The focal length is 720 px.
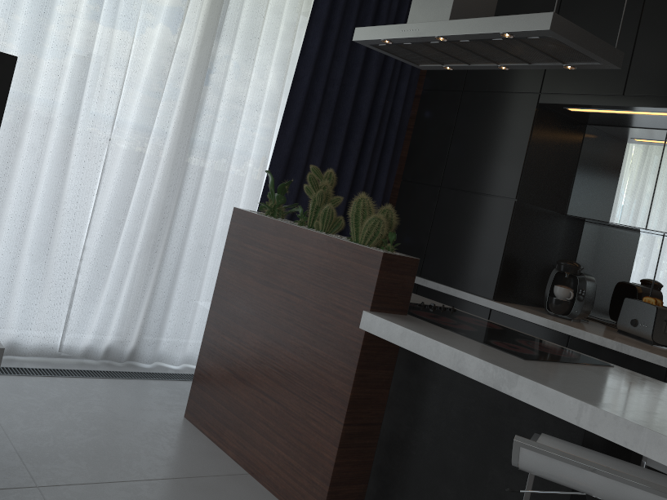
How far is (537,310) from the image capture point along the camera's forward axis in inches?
158

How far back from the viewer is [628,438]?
1683 mm

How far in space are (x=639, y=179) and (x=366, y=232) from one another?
2.08 metres

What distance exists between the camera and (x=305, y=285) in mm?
2747

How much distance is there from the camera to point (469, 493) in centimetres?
226

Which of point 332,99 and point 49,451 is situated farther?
point 332,99

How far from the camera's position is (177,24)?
3.60 meters

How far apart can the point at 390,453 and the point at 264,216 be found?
1085 millimetres

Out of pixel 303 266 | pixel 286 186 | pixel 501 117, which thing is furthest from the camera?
pixel 501 117

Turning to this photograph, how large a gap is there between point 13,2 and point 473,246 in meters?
2.67

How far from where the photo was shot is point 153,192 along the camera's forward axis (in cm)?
381

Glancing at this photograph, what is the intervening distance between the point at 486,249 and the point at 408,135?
1030mm

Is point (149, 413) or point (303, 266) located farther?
point (149, 413)

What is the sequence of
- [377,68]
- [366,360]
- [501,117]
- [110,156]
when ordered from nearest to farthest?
[366,360] < [110,156] < [501,117] < [377,68]

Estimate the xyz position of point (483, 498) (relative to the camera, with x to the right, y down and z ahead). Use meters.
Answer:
(0.45, 0.73, 2.22)

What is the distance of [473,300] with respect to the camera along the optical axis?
4022 mm

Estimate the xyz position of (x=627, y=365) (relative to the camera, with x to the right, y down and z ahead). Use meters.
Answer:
(1.33, 0.52, 3.33)

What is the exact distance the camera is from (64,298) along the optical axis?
11.8ft

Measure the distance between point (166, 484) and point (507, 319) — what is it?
2014 mm

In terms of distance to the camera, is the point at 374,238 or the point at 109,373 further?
the point at 109,373

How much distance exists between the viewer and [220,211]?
13.3ft

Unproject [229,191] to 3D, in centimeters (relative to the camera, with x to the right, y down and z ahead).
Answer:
(-59, -33, 407)

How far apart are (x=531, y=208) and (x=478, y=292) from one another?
554 millimetres
